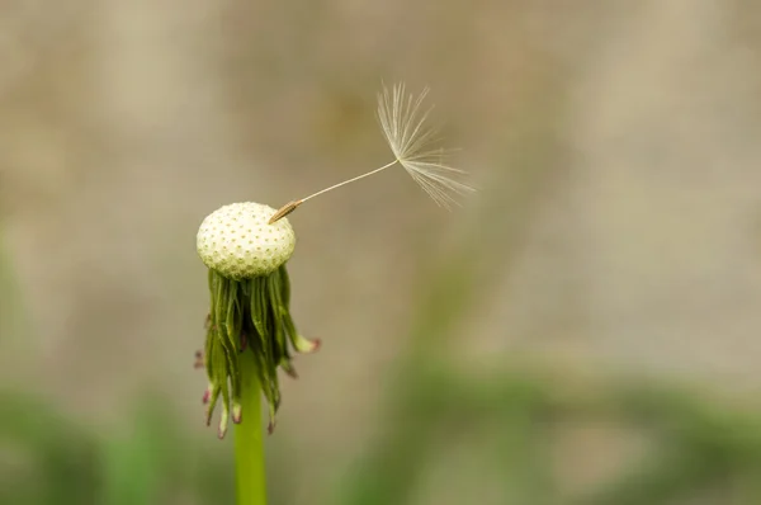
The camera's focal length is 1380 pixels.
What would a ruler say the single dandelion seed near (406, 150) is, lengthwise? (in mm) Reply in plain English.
Measured end to end, the single dandelion seed near (406, 150) is approximately 19 mm.
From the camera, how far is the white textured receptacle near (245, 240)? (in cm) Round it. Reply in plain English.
From the viewpoint of this photo, the white textured receptacle near (245, 240) is 11 cm away.
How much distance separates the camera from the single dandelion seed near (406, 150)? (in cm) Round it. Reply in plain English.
The single dandelion seed near (406, 150) has a depth from the camera of 14 cm.
